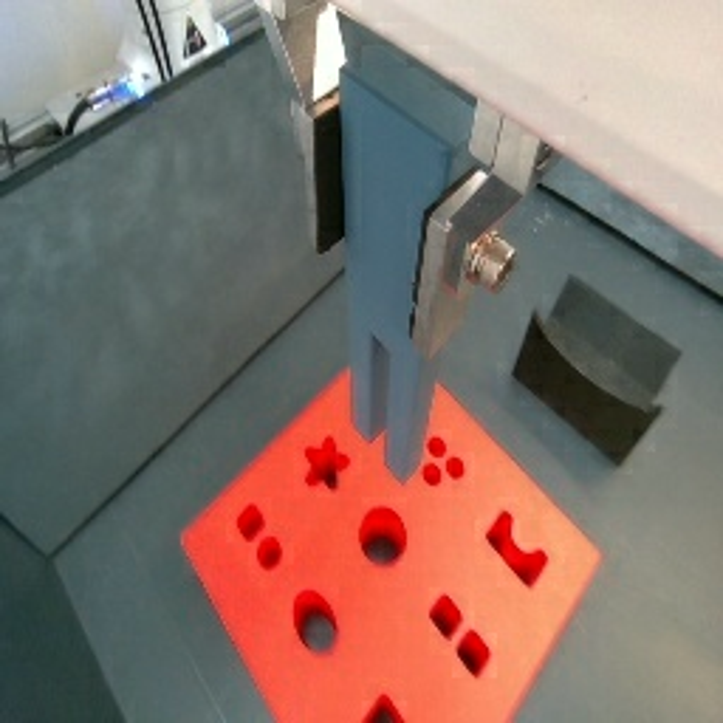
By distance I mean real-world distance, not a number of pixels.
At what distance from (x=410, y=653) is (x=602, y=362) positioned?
0.311 meters

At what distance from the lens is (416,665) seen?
0.987ft

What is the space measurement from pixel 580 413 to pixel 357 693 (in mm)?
280

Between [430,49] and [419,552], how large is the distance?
0.298 metres

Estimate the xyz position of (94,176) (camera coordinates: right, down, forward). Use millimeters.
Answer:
(-234, -128, 397)

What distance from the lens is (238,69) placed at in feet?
1.506

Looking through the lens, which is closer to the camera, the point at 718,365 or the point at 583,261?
the point at 718,365

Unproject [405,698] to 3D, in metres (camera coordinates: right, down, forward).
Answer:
(0.035, 0.167, 0.292)

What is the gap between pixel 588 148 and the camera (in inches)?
2.69

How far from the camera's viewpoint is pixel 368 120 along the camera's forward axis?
0.123 m

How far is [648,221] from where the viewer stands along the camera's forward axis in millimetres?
531

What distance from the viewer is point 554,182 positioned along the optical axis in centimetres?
58.2

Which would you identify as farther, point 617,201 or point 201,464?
point 617,201

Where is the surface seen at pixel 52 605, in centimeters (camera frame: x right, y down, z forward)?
(-24.1, 14.5, 35.1)

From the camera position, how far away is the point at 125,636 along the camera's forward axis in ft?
1.178

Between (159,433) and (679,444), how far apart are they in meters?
0.505

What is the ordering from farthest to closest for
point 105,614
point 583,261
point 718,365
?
point 583,261 → point 718,365 → point 105,614

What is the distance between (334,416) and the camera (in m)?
0.390

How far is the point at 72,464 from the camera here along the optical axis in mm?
393

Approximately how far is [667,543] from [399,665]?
25.9 centimetres

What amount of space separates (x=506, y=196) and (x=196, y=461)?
0.389 m

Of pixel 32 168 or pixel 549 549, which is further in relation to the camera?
pixel 32 168

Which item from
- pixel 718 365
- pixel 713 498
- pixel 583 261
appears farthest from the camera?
pixel 583 261
